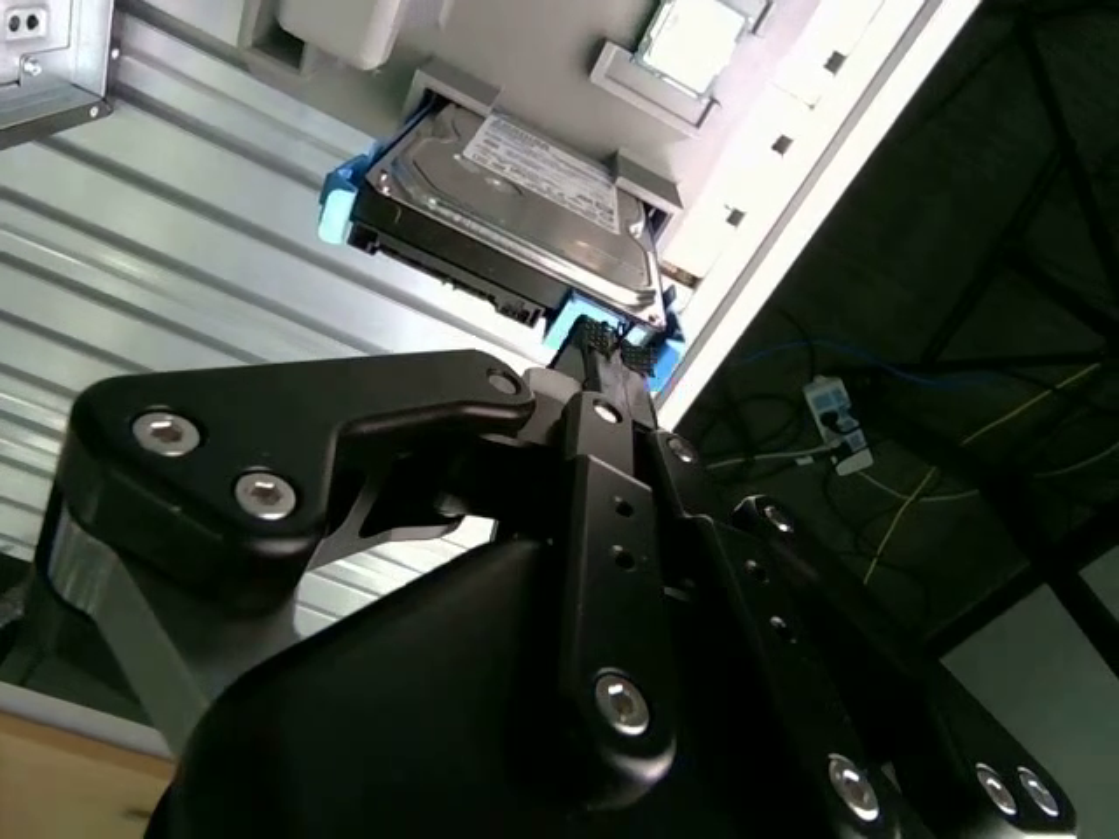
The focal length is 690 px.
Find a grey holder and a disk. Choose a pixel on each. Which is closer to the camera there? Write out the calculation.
Grey holder: pixel (527, 60), depth ≈ 30.6 cm
Disk: pixel (527, 175), depth ≈ 24.9 cm
Depths: 24.9 < 30.6
Closer: disk
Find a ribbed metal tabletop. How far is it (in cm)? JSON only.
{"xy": [194, 263], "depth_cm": 37.4}
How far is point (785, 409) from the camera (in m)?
1.356
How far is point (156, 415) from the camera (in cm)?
7.3
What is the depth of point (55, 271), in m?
0.380
